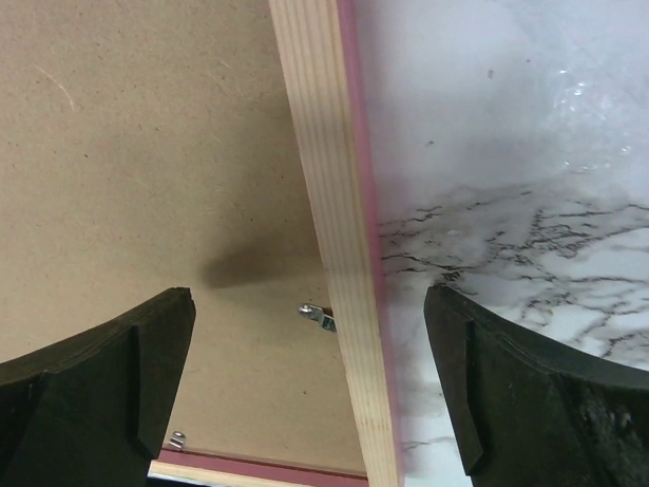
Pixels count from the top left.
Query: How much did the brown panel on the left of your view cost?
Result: I can't tell from the photo how much the brown panel cost.
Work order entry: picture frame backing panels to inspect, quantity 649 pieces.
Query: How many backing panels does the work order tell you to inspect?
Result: The work order lists 649 pieces to inspect.
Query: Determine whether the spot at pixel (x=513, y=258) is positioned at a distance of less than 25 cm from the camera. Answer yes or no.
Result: Yes
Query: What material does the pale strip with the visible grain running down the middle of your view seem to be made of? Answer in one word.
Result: Wood
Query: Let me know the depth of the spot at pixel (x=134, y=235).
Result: I'd say 16.1 cm.
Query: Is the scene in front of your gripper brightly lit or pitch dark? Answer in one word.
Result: Bright
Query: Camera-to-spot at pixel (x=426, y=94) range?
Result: That's 11.3 cm.
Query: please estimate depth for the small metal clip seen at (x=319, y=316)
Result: The depth is 16.5 cm.
